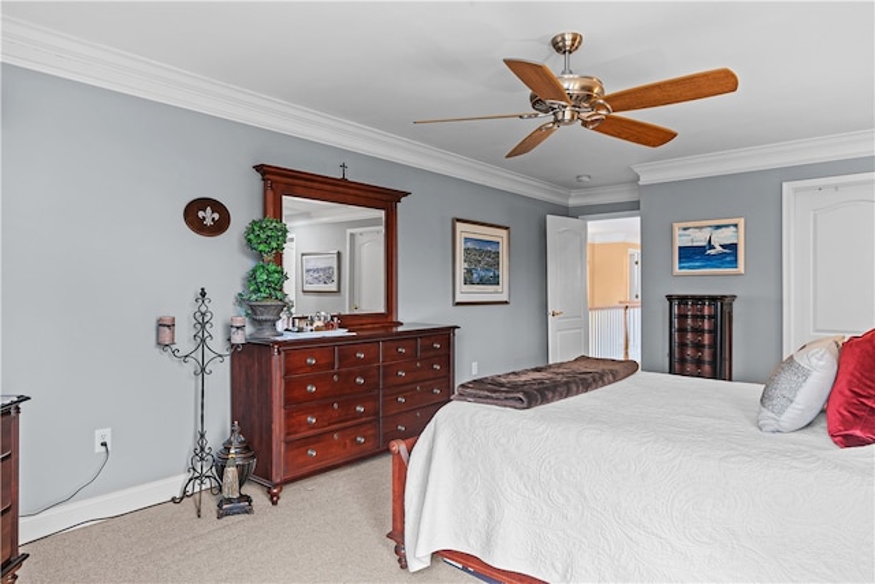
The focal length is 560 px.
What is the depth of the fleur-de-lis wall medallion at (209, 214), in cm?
328.1
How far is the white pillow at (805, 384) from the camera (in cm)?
187.6
